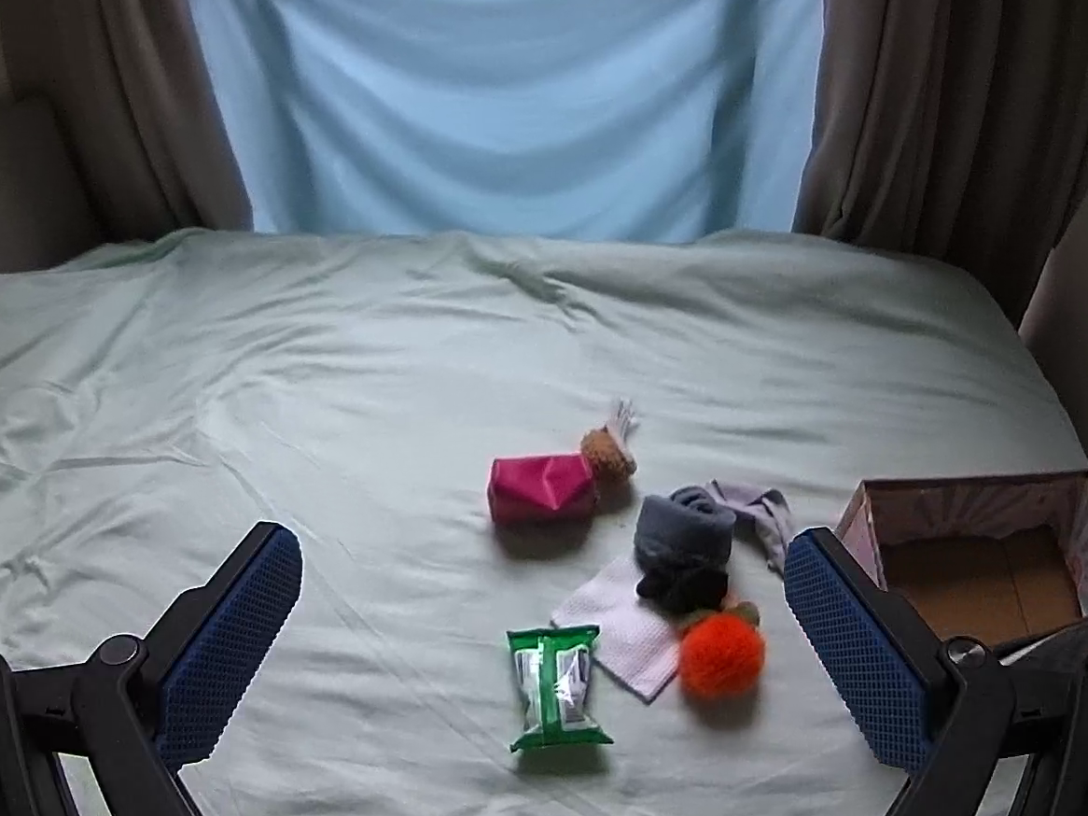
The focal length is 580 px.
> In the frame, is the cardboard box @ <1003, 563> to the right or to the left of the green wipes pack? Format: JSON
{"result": "right"}
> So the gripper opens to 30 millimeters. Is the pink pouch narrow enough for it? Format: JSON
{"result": false}
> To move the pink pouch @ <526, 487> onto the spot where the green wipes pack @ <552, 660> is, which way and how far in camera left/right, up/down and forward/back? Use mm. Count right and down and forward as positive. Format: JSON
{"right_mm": 23, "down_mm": 124, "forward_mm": -99}
